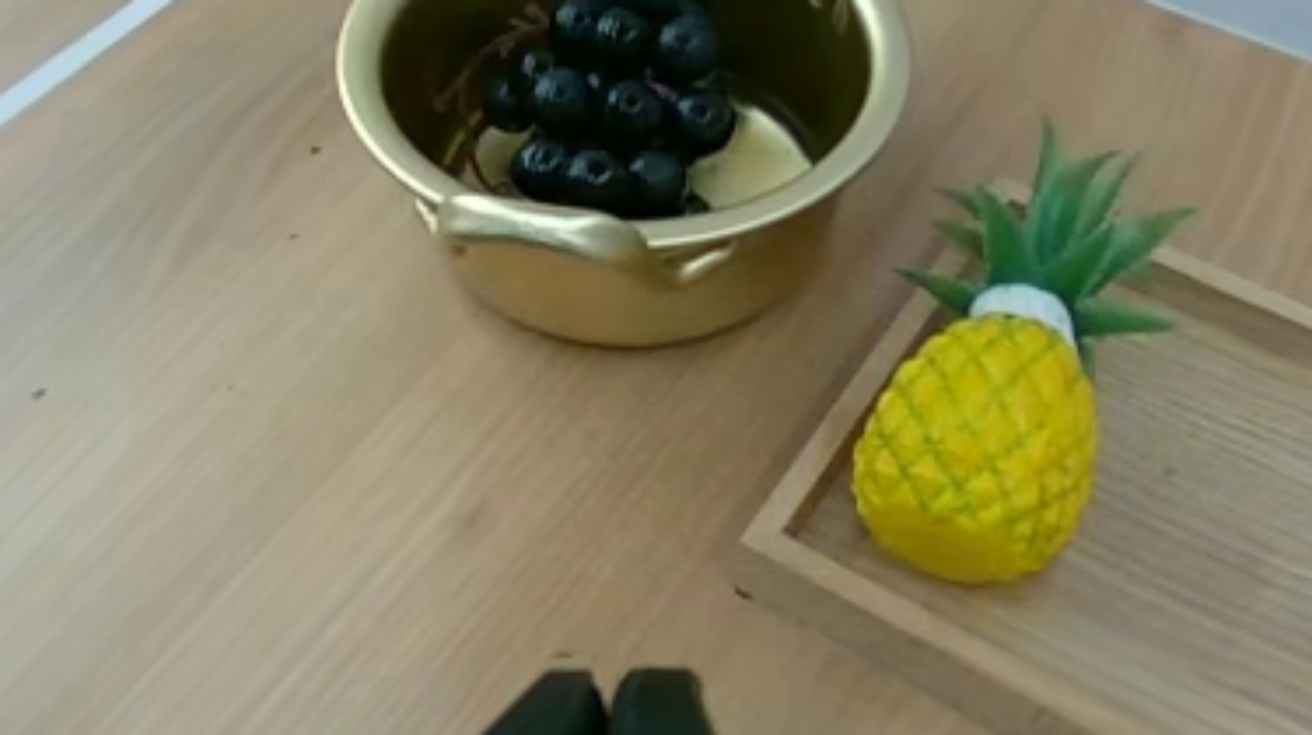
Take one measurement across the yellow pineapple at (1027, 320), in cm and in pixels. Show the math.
Actual size ~ 12.0 cm
Edge pixels: (916, 566), (1103, 155)
Apparent size = sqrt((1103 - 916)**2 + (566 - 155)**2) = 452 px
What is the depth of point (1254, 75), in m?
0.510
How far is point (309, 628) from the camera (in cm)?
35.5
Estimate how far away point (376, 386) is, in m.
0.404
